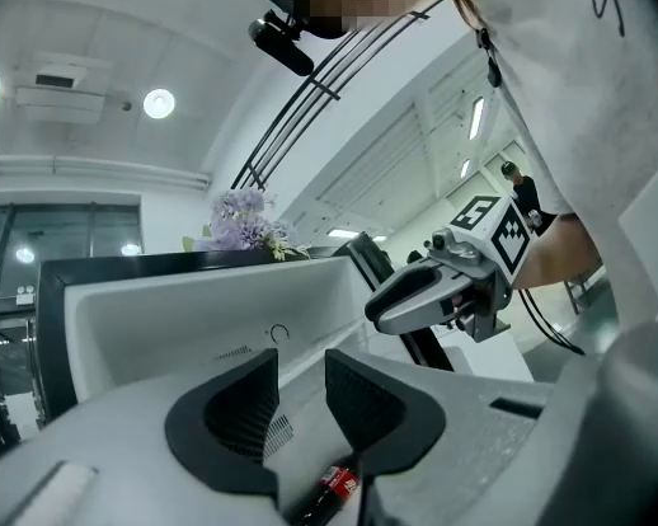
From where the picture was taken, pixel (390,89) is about 1.45 m away.
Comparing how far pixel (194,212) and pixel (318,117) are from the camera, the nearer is pixel (318,117).
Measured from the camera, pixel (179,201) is 3.11 m away.
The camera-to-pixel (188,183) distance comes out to 3.36 m.
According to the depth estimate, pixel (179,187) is 3.26 m from the camera.
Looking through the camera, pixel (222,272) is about 0.16 m away.
